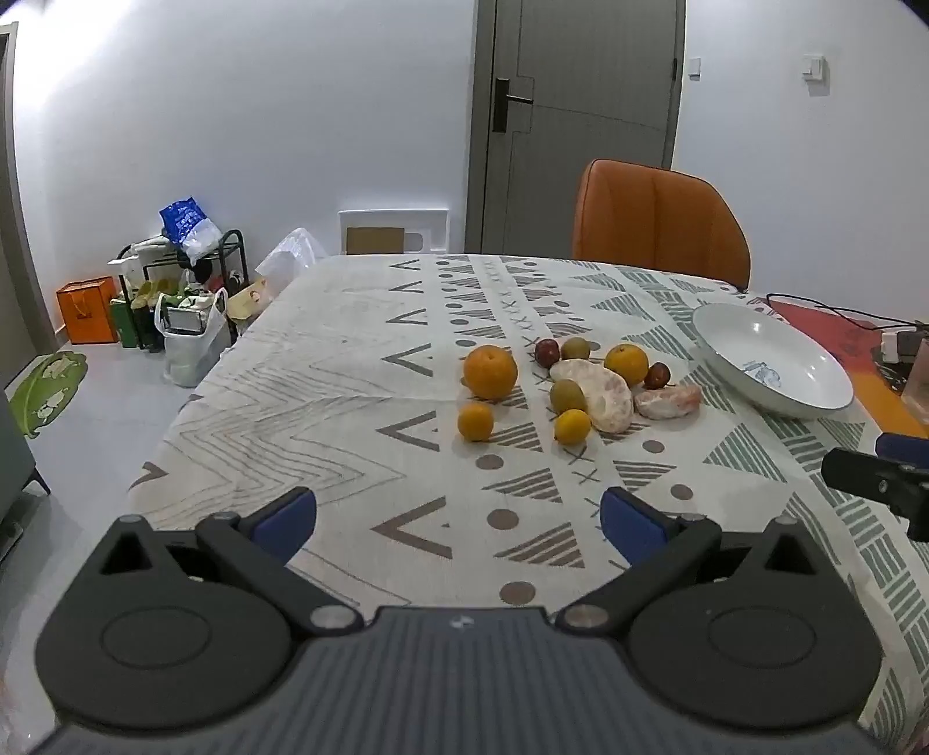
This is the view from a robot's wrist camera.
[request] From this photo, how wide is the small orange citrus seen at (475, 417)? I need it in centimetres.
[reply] About 2.4 cm, judging by the image.
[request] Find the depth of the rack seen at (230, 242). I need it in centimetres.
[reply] Estimated at 165.9 cm.
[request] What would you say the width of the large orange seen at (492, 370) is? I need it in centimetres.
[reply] Close to 4.1 cm.
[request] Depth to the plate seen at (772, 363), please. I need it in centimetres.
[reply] About 40.7 cm.
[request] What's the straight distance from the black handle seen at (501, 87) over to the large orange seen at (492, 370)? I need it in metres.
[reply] Best guess: 1.606 m.
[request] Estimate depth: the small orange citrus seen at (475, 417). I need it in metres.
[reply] Approximately 0.292 m.
